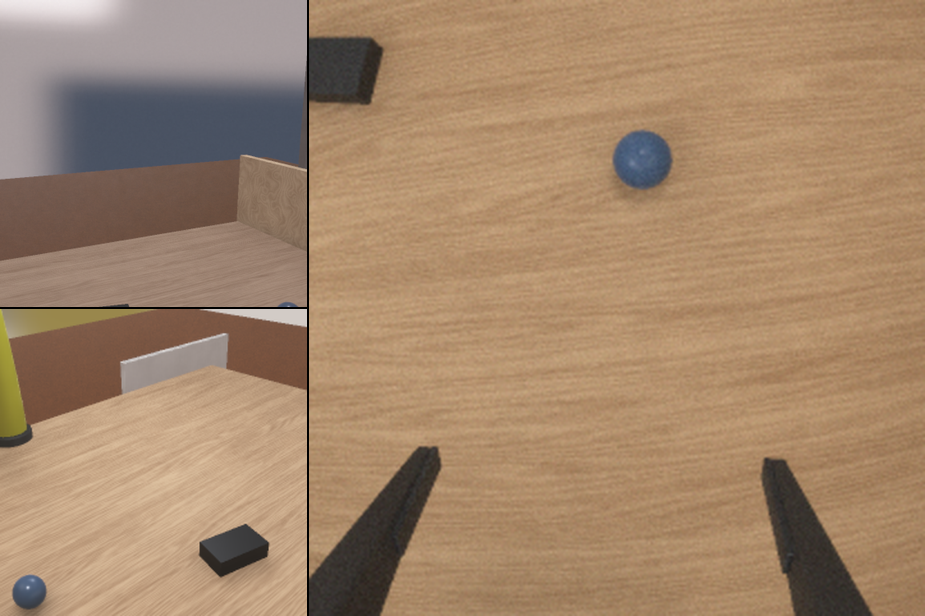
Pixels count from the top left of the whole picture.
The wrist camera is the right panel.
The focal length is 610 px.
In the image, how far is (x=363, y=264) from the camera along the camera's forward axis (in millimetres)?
436

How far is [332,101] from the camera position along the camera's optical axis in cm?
43.6

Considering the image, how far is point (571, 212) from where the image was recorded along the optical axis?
41.9 cm

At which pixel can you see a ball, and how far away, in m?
[642,159], 0.374 m

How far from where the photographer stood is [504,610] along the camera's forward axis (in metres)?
0.424

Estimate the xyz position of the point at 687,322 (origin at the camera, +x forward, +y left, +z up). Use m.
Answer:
(0.411, -0.047, -0.010)

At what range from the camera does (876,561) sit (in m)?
0.396

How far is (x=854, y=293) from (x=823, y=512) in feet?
0.514

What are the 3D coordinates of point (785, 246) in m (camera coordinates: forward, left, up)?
(0.403, -0.115, 0.040)

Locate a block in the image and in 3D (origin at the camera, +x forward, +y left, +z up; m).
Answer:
(332, 70), at (0.415, 0.226, 0.177)

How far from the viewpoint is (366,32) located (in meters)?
0.438

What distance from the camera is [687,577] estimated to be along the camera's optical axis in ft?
1.346

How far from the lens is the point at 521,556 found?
42.3 centimetres
